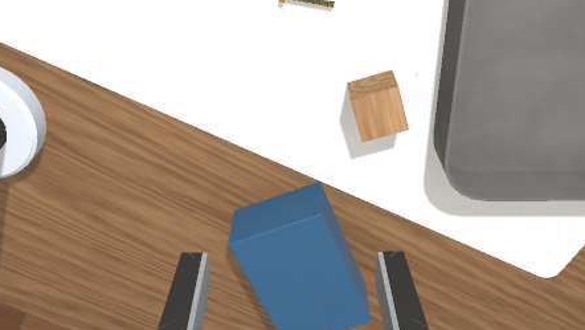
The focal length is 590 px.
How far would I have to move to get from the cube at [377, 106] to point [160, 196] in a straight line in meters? 0.198 m
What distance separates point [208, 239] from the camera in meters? 0.512 m
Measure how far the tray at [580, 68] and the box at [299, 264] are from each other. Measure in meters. 0.253 m
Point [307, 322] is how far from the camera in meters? 0.490 m
